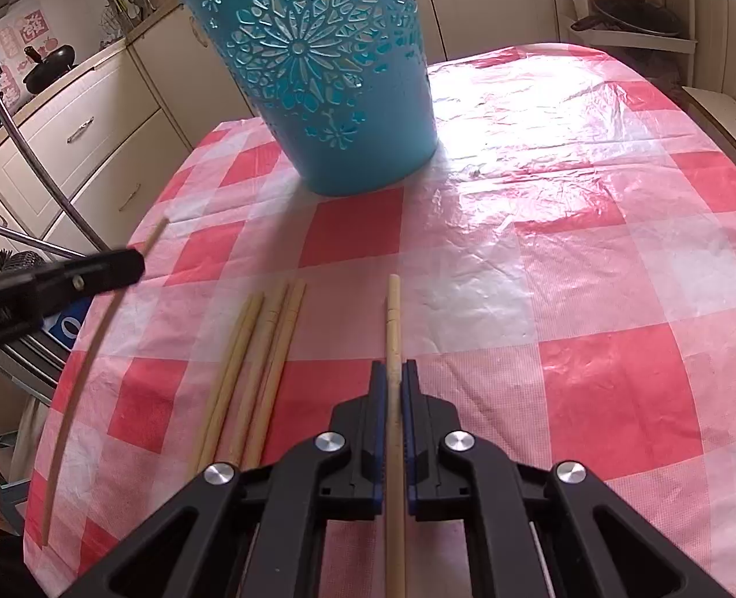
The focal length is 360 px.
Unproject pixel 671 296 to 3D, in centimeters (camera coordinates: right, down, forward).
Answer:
(12.1, 0.0, 10.4)

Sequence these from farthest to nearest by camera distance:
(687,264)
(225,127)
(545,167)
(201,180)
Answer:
1. (225,127)
2. (201,180)
3. (545,167)
4. (687,264)

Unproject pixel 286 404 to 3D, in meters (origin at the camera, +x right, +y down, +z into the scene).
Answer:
(-0.034, 0.043, 0.139)

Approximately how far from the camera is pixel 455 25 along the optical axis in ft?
2.58

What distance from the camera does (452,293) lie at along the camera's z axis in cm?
14.4

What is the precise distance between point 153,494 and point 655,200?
286mm

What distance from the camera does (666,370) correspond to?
0.09 m

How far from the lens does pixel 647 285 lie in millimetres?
111

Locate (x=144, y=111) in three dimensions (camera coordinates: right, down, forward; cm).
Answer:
(-90.1, -71.6, 104.7)

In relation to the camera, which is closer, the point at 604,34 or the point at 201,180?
the point at 201,180

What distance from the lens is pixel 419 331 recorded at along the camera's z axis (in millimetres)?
139

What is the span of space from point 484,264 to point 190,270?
187mm

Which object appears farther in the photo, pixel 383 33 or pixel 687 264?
pixel 383 33

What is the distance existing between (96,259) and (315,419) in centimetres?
11.7

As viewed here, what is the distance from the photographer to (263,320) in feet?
0.56

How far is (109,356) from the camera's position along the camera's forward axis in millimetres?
197

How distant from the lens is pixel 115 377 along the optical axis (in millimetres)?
184

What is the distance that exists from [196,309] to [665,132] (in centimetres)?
32.0

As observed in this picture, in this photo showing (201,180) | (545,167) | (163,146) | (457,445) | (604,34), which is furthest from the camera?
(163,146)

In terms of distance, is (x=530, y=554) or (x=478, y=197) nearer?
(x=530, y=554)

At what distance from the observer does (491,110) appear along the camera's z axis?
22.0cm

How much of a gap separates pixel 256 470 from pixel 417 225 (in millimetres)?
137

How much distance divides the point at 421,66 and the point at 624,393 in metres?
0.19
